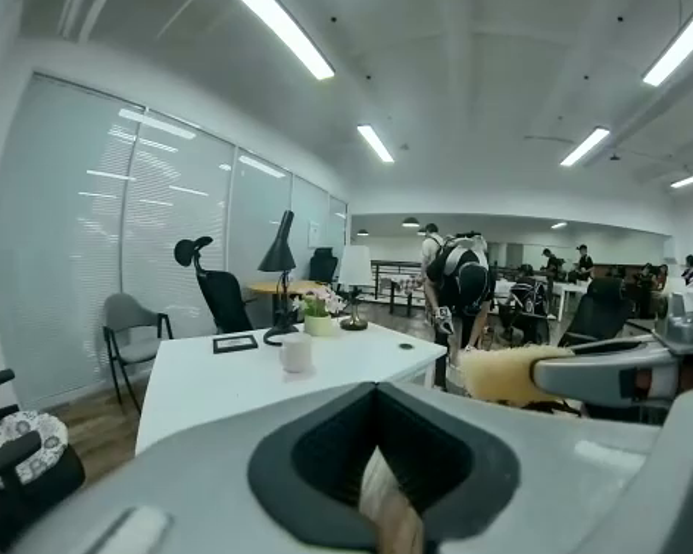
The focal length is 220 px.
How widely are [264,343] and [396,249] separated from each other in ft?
13.698

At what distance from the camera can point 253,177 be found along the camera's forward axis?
8.310 ft

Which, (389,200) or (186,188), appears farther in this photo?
(389,200)

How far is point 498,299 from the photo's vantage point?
2722 millimetres

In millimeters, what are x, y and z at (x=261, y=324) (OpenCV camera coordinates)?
(-1076, 591, 2714)

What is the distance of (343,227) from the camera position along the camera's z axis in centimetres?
455.0

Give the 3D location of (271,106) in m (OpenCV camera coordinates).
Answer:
(-1.055, -2.269, 2.495)

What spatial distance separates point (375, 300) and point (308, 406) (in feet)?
15.431

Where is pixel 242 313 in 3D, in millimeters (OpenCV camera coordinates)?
(-607, 213, 1239)

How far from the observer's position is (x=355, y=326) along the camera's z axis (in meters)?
0.968

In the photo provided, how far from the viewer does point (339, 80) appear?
2.316 meters

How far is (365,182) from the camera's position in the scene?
4.389 m

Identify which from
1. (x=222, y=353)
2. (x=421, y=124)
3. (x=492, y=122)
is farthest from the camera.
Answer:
(x=421, y=124)

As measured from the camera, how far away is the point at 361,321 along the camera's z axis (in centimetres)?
100.7

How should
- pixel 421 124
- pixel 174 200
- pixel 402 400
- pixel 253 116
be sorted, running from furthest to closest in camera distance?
pixel 421 124, pixel 253 116, pixel 174 200, pixel 402 400

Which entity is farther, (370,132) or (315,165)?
(315,165)

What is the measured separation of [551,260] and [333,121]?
4.896 metres

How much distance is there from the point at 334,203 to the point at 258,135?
198.1 centimetres

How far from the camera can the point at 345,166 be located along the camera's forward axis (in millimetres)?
4180

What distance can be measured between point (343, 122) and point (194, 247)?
10.501 feet

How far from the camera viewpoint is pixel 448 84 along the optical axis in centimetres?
222.0

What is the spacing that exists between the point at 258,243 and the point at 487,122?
3.908m

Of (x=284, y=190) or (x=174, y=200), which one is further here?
(x=284, y=190)
